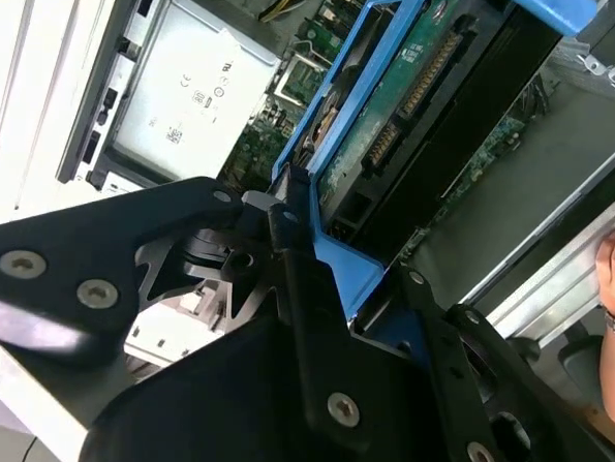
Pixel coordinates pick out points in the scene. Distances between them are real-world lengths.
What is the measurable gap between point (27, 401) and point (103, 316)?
0.053 ft

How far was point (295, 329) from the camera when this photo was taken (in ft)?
0.25

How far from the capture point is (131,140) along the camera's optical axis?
0.29 m

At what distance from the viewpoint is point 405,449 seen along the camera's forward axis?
0.07m

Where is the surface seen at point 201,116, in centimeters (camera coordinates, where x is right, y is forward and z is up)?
(-7.4, 28.6, 8.0)

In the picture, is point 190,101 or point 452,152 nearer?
point 452,152

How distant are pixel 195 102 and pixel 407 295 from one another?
0.22 metres

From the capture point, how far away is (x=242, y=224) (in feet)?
0.38

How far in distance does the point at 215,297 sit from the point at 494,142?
1.285 feet

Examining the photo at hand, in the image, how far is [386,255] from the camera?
0.435ft

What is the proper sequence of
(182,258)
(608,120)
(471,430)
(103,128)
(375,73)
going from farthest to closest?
(608,120)
(103,128)
(375,73)
(182,258)
(471,430)

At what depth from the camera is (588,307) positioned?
1.903 ft

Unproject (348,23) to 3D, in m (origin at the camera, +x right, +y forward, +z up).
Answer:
(0.038, 0.378, 0.192)

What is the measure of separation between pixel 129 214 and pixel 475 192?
1.409 feet

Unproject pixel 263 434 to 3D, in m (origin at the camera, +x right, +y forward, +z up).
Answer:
(-0.007, 0.061, -0.031)

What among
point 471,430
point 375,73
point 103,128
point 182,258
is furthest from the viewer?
point 103,128

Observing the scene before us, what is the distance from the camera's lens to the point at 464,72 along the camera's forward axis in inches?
4.40

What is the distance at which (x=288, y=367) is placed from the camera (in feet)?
0.23

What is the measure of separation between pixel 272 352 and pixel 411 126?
0.253ft

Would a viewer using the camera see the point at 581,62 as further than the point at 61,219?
Yes

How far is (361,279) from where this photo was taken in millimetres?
127

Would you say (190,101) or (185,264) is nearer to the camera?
(185,264)

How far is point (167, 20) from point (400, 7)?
16.8 centimetres
